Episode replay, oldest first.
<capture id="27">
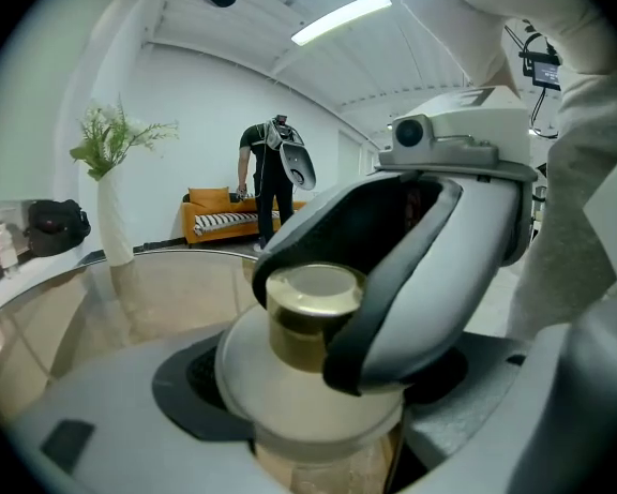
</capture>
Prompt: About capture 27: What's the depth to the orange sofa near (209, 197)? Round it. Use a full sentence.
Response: The picture puts the orange sofa near (209, 197) at a depth of 1.8 m.

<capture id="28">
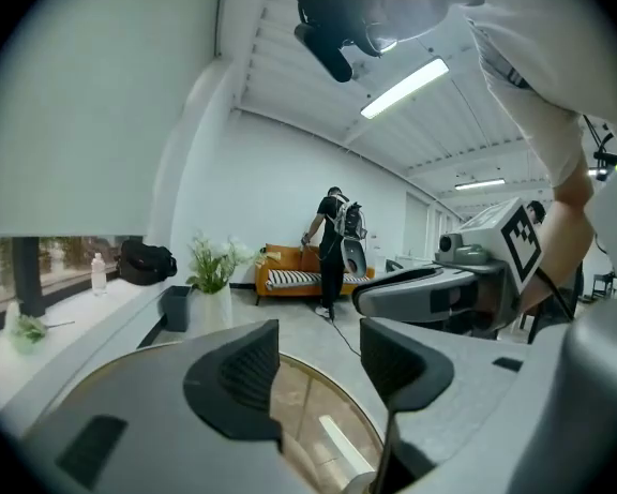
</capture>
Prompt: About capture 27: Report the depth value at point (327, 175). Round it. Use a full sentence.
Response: Point (327, 175) has a depth from the camera of 3.7 m.

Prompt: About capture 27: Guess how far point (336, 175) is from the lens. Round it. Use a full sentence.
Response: The z-distance from the camera to point (336, 175) is 4.0 m.

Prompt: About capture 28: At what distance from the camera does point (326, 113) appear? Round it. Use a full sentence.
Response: The distance between the camera and point (326, 113) comes out to 2.2 m.

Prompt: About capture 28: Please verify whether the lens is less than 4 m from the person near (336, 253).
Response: Yes.

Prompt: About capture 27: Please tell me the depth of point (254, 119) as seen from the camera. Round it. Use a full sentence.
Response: Point (254, 119) is at a depth of 2.1 m.

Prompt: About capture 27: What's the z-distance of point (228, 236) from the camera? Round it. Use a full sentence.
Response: The estimated depth of point (228, 236) from the camera is 1.7 m.

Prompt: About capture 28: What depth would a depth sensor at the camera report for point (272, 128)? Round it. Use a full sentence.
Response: Along the camera's viewing axis, point (272, 128) is 2.3 m out.

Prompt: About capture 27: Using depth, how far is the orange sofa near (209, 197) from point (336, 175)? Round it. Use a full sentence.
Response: Measured point to point, the orange sofa near (209, 197) and point (336, 175) are 3.2 m apart.

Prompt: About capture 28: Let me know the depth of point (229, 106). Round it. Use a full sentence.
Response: Point (229, 106) lies at roughly 1.7 m from the camera.

